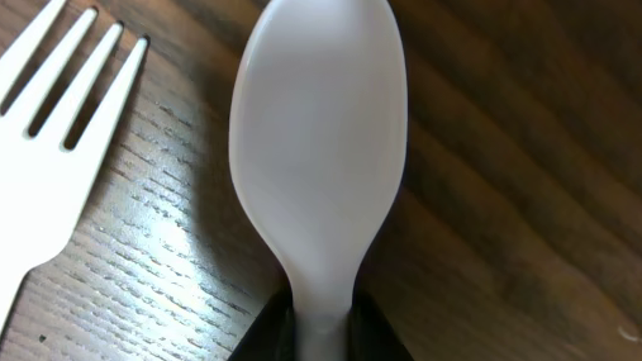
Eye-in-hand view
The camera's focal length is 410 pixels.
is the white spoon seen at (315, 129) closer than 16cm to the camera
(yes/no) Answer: Yes.
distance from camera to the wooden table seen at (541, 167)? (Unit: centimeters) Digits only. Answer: 8.8
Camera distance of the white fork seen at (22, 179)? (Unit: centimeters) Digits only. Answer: 8.1
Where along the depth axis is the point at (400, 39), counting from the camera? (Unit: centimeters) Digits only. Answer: 7.8
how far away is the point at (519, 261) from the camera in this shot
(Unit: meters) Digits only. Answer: 0.096
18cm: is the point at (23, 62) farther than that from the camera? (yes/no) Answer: No.
